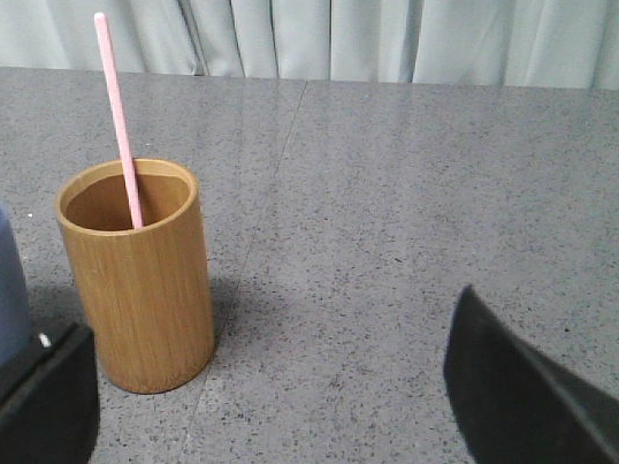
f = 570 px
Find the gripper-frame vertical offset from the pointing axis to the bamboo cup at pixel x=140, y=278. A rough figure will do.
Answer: Down 8 cm.
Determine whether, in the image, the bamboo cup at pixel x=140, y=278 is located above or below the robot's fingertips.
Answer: Above.
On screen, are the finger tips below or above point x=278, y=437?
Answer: Above.
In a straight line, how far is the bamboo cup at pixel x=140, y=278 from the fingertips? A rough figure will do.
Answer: 21 cm.
